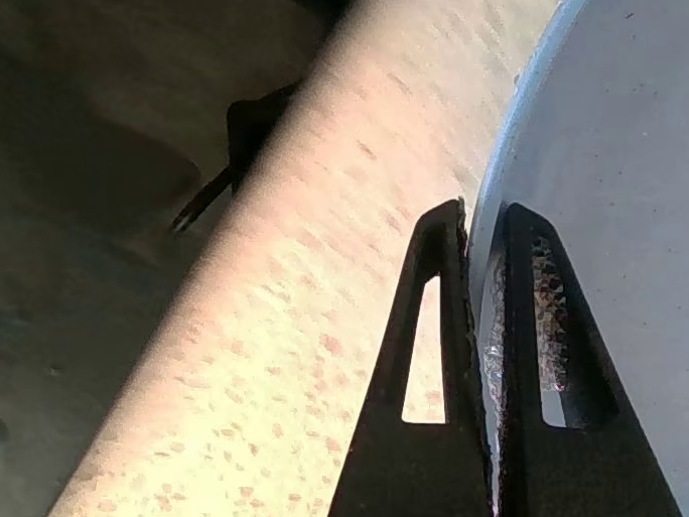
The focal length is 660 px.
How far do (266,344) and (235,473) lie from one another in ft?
0.124

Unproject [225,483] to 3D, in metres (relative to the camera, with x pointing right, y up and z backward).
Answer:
(-0.030, -0.058, -0.171)

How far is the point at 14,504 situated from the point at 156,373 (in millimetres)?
59

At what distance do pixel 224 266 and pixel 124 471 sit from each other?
5.9cm

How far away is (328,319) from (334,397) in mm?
21

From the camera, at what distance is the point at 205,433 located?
0.165 meters

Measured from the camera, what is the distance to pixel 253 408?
0.164 metres

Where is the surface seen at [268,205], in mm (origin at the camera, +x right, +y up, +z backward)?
(-17, 13, -154)

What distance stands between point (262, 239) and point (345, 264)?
0.020m

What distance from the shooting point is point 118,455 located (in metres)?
0.168

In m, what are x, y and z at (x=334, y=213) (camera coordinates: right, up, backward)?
(-0.002, 0.011, -0.155)

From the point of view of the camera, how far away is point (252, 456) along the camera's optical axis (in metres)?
0.169

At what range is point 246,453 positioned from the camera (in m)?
0.168

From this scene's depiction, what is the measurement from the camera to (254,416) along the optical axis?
165mm

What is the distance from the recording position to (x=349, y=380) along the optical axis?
0.164 meters

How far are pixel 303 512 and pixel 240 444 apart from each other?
0.028m

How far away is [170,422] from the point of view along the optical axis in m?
0.164

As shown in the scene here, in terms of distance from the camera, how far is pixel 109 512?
0.172 meters
